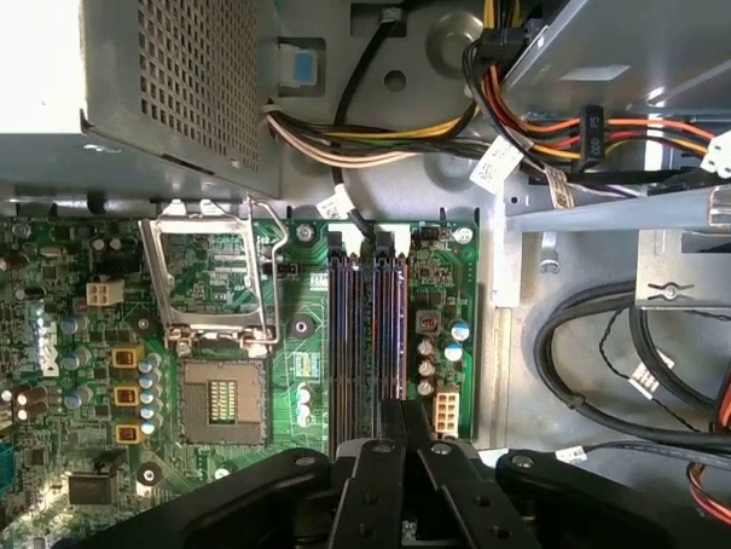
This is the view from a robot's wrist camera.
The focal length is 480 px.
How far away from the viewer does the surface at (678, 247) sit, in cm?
17.4 centimeters
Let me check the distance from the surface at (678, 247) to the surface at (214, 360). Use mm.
199 millimeters
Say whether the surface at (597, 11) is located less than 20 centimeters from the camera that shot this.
yes
